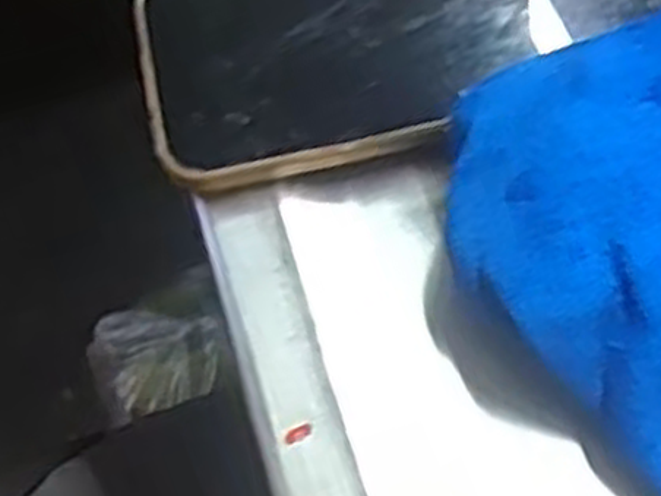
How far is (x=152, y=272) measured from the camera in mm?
1048

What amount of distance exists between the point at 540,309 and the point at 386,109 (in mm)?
79

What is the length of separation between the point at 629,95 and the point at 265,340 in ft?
0.382

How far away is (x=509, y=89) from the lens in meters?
0.285

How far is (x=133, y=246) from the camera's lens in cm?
106.4

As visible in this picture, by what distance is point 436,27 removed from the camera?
0.323 metres

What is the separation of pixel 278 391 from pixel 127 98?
2.829 feet

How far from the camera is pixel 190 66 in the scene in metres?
0.326

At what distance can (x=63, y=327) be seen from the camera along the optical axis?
1.073 m

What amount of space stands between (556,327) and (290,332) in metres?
0.075

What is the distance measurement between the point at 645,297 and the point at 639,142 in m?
0.040

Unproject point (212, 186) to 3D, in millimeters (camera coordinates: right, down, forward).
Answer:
(-33, -17, 314)

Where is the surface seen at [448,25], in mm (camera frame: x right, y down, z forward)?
(35, -66, 322)

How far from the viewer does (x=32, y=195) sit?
1.105m

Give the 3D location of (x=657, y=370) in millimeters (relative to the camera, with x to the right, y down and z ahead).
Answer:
(79, 30, 256)

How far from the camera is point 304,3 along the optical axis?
1.090ft

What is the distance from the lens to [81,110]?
3.687ft

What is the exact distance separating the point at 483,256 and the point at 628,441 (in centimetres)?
5.9
